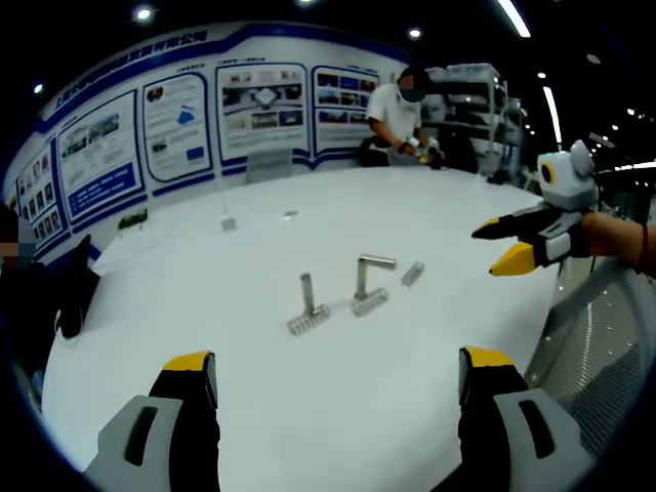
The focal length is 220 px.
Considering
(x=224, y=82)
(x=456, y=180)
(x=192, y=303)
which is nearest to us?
(x=192, y=303)

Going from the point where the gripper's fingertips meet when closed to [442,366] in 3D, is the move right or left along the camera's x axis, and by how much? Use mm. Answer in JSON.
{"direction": "right", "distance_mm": 109}

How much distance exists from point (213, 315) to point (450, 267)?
14.99 inches

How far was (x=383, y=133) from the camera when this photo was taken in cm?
138.0

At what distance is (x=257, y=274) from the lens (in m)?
0.341

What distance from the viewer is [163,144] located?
1394mm

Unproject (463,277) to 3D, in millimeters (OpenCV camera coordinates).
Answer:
(214, 43, 310)

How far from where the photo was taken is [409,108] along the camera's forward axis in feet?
4.407

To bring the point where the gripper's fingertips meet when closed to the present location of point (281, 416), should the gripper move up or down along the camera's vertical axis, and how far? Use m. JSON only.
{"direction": "down", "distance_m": 0.087}

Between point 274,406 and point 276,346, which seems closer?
point 274,406

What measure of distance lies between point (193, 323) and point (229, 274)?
117 mm

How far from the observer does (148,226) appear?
1.997 feet

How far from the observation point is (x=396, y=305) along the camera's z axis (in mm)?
268

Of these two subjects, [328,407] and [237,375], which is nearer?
[328,407]

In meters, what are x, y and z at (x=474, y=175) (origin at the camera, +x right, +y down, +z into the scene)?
(1.087, -0.584, 1.355)

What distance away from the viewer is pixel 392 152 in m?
1.448

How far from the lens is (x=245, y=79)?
1503 millimetres

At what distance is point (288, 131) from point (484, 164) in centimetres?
211.8

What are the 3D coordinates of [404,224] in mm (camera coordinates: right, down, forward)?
(169, -63, 498)

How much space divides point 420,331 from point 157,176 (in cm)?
236.4

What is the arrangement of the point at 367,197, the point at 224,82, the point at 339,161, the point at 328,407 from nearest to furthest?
the point at 328,407 < the point at 367,197 < the point at 224,82 < the point at 339,161

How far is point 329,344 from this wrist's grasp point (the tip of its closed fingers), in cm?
11.4

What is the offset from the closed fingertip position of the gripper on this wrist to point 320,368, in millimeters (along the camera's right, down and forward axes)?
(-17, 58, 79)

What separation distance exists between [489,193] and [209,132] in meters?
2.272

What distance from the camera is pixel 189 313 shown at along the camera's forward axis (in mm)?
255

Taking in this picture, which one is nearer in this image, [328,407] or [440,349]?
[328,407]

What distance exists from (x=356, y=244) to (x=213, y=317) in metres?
0.284
